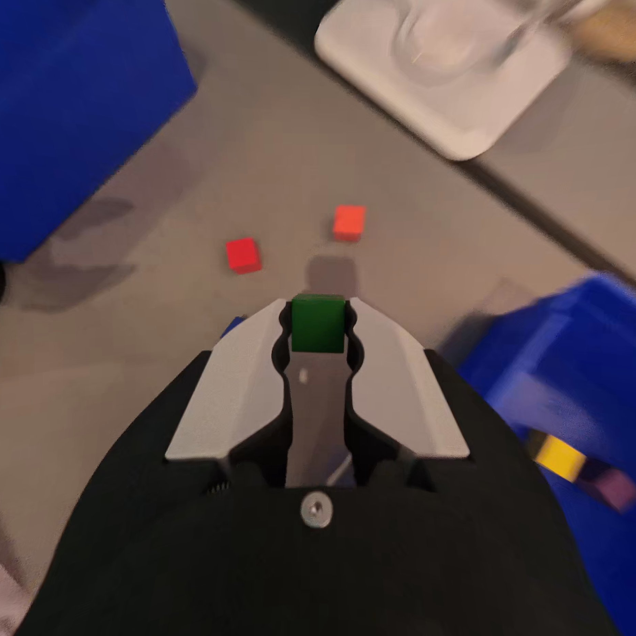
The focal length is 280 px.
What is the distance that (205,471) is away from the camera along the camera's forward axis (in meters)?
0.061

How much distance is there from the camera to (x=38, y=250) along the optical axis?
0.296 meters

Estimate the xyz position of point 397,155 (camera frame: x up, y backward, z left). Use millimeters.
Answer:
(169, -286, -83)

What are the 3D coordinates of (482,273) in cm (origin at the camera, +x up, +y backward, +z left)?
(4.4, -27.0, -16.3)

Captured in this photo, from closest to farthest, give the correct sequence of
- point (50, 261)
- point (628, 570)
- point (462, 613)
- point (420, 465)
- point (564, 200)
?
point (462, 613) < point (420, 465) < point (628, 570) < point (564, 200) < point (50, 261)

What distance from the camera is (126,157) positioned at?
295 mm

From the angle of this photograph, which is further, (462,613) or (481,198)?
(481,198)

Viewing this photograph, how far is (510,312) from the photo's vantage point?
9.63 inches

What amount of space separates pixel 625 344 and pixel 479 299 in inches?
4.06

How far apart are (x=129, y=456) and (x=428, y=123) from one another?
35.7 centimetres

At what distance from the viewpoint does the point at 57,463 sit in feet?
0.891

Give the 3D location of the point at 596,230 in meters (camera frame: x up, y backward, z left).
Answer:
(0.086, -0.269, -0.275)

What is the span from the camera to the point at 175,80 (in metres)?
0.276

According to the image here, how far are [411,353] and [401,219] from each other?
0.735 ft

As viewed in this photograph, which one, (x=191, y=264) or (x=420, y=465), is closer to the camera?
(x=420, y=465)

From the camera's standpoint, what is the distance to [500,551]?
0.147 ft

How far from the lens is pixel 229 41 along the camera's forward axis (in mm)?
308

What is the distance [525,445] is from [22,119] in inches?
19.30

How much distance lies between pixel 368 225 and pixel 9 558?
1.540 ft

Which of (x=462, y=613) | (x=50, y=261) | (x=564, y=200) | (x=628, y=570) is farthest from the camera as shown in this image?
(x=50, y=261)

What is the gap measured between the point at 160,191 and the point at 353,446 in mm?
330

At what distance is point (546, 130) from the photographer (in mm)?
280

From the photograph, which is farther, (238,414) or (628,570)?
(628,570)
